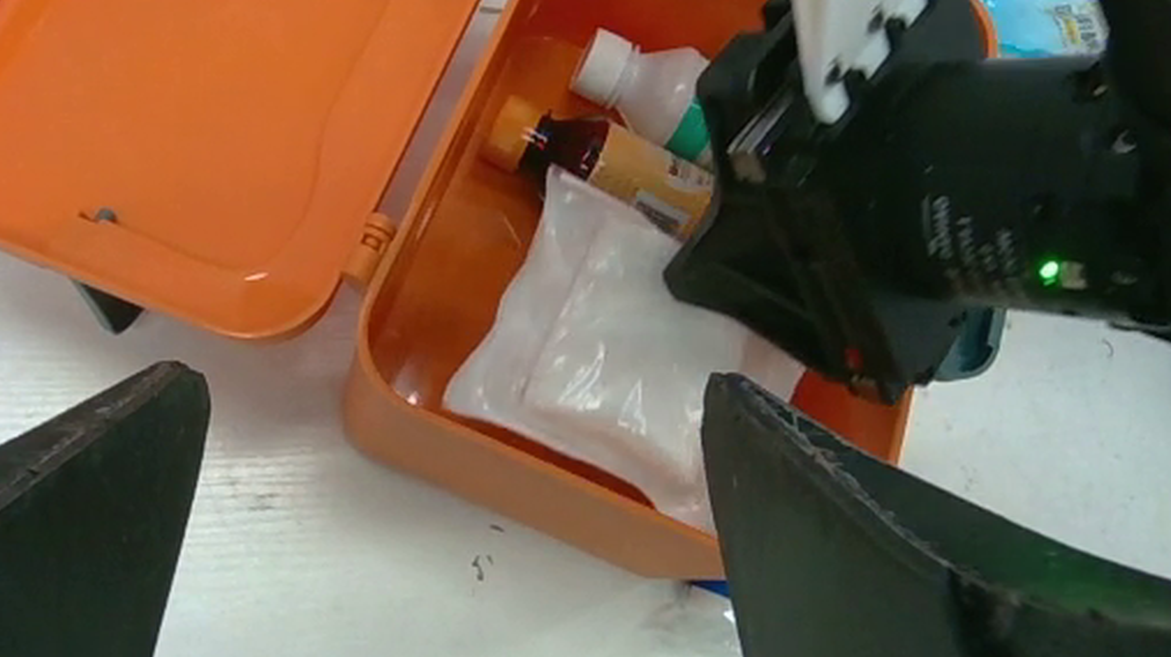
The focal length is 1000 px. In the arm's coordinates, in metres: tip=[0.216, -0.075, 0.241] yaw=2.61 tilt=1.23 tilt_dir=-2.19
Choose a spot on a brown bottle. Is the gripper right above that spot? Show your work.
Brown bottle: at (540, 139)
Going straight down, the gripper lands at: (325, 523)
Offset right in the image ≈ 0.072 m
Offset up in the image ≈ 0.144 m
Image right, in the arm's axes = (cos(yaw), sin(yaw)) = (cos(2.61), sin(2.61)) = (-0.862, 0.507)
Image up, in the arm's axes = (-sin(yaw), cos(yaw)) = (-0.507, -0.862)
Move = offset right * image right + offset up * image up = 0.072 * (-0.862, 0.507) + 0.144 * (-0.507, -0.862) = (-0.135, -0.088) m
New position = tip + move = (0.216, -0.075) + (-0.135, -0.088) = (0.081, -0.163) m
Distance to move = sqrt((-0.135)^2 + (-0.088)^2) = 0.161 m
Lined up (within 0.02 m)? 0.161 >= 0.02, so no
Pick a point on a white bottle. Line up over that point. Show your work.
White bottle: at (635, 82)
Going straight down, the gripper lands at: (325, 523)
Offset right in the image ≈ 0.113 m
Offset up in the image ≈ 0.175 m
Image right, in the arm's axes = (cos(yaw), sin(yaw)) = (cos(2.61), sin(2.61)) = (-0.862, 0.507)
Image up, in the arm's axes = (-sin(yaw), cos(yaw)) = (-0.507, -0.862)
Move = offset right * image right + offset up * image up = 0.113 * (-0.862, 0.507) + 0.175 * (-0.507, -0.862) = (-0.186, -0.094) m
New position = tip + move = (0.216, -0.075) + (-0.186, -0.094) = (0.030, -0.169) m
Distance to move = sqrt((-0.186)^2 + (-0.094)^2) = 0.208 m
Lined up before moving (within 0.02 m)? 0.208 >= 0.02, so no
